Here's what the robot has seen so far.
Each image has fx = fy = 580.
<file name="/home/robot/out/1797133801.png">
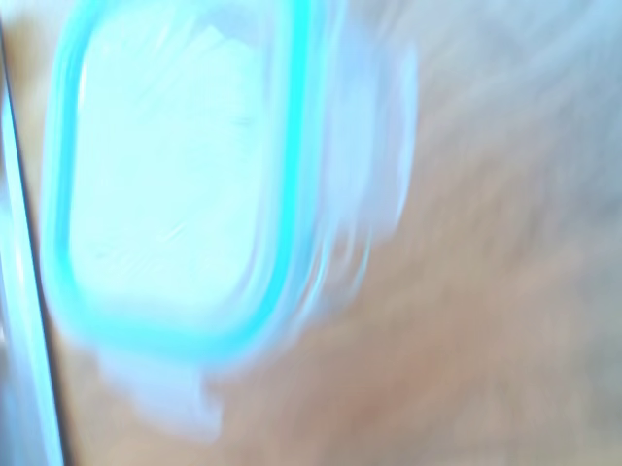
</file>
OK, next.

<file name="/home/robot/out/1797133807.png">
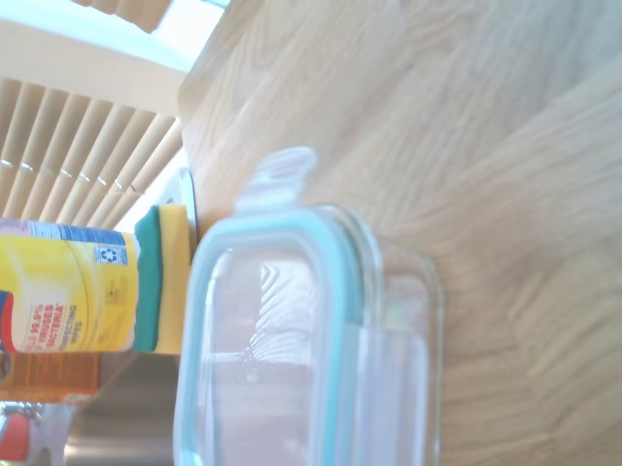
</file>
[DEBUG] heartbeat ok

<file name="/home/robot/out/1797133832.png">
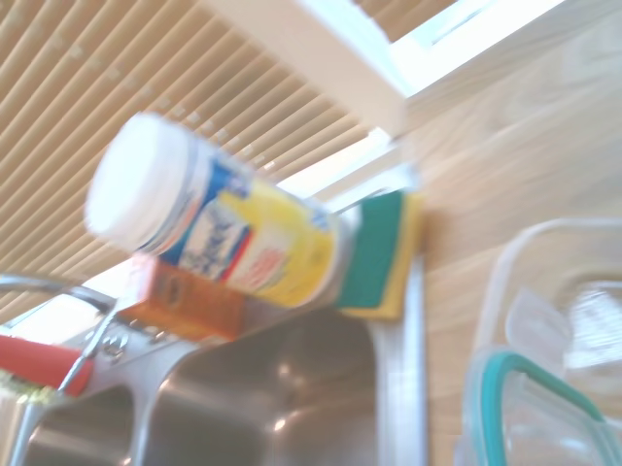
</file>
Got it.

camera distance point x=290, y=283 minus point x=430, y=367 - 90 millimetres
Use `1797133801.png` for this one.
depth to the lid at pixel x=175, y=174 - 278 millimetres
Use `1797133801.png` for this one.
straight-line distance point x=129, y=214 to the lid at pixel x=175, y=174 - 37 millimetres
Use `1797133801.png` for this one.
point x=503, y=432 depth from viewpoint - 187 millimetres
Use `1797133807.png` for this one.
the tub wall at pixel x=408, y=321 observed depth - 243 millimetres
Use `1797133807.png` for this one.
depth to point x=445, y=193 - 236 millimetres
